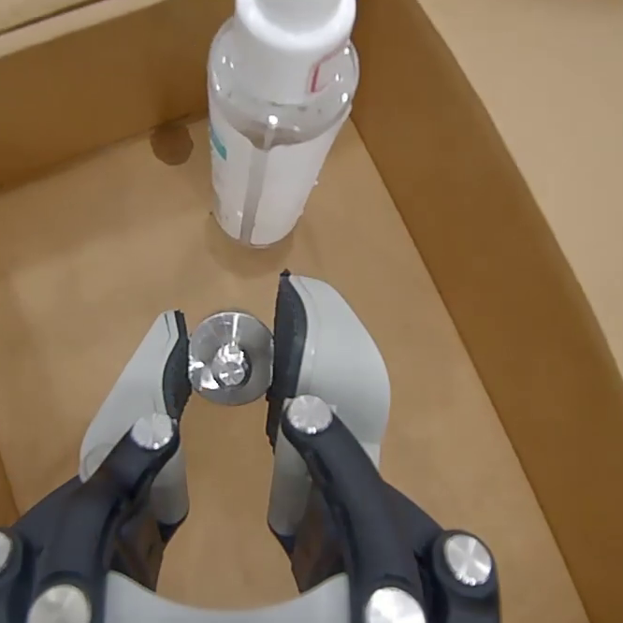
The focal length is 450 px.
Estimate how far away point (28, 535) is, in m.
0.075
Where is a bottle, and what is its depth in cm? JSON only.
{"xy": [282, 62], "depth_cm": 9.9}
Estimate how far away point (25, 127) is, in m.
0.181
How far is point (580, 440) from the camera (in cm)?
15.7
